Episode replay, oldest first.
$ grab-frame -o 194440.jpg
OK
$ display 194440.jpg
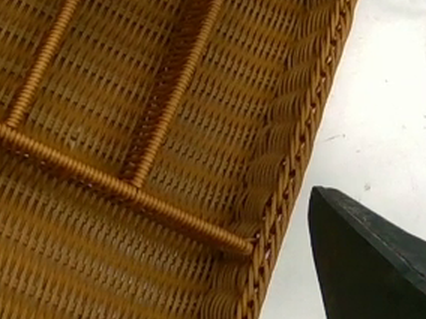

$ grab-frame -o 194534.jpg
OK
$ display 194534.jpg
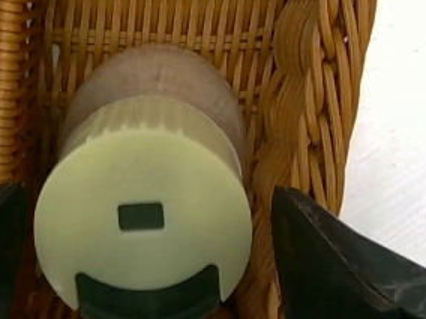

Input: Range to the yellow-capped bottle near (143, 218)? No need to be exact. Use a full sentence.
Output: The yellow-capped bottle near (143, 218) is at a depth of 119 mm.
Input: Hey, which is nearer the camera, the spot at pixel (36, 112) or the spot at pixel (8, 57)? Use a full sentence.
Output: For the spot at pixel (36, 112) versus the spot at pixel (8, 57), closer to the camera is the spot at pixel (8, 57).
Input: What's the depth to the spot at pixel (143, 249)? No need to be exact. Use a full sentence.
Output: Looking through the camera, the spot at pixel (143, 249) is about 121 mm away.
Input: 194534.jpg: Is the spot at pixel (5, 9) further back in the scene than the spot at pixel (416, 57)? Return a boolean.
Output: False
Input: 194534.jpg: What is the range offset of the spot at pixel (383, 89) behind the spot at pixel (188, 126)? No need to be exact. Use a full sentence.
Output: Depth-wise, the spot at pixel (383, 89) exceeds the spot at pixel (188, 126) by 116 mm.
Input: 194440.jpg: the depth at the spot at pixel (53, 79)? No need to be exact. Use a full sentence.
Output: The range from the camera to the spot at pixel (53, 79) is 399 mm.
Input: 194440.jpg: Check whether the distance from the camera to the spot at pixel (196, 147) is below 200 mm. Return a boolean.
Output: False
